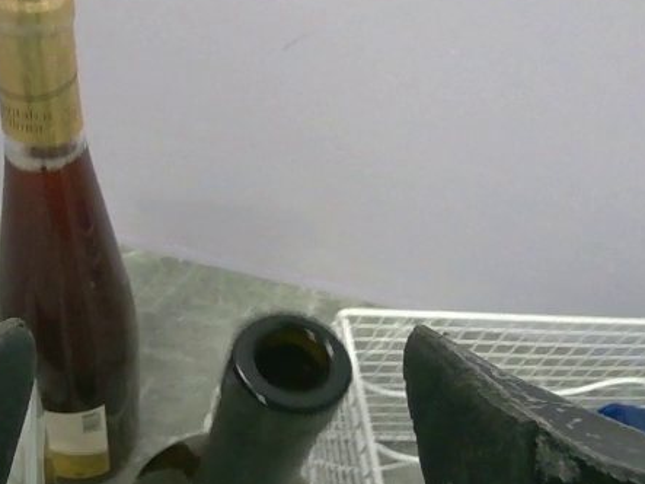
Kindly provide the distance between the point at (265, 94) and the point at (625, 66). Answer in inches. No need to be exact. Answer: They're about 9 in apart.
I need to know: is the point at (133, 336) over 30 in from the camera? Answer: No
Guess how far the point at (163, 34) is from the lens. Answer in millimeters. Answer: 420 mm or so.
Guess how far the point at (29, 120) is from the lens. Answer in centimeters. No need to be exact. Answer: Roughly 22 cm from the viewpoint.
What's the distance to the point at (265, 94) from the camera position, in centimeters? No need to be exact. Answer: Estimated at 44 cm.
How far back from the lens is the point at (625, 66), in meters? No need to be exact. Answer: Maybe 0.41 m.
